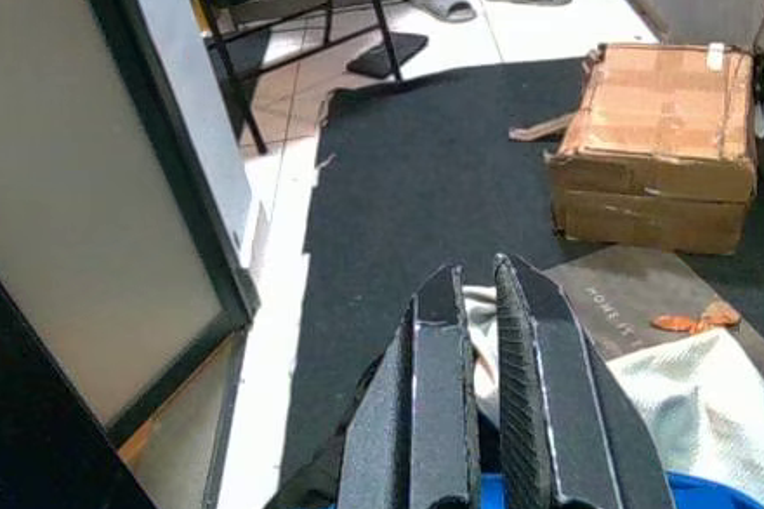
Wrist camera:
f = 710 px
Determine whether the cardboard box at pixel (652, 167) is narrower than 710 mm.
Yes
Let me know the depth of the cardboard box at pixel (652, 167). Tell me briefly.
Maybe 1123 mm.
